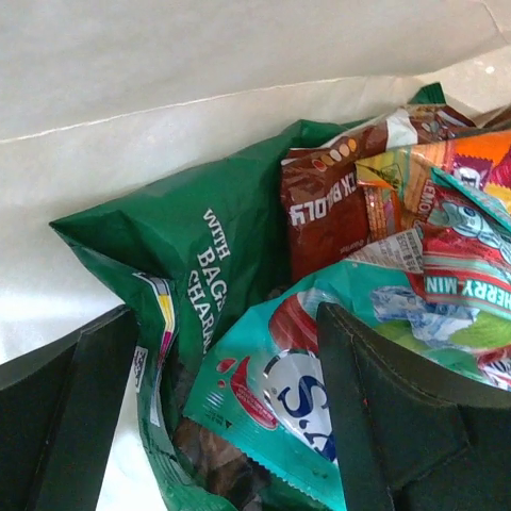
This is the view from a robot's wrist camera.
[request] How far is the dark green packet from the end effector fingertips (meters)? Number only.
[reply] 0.031
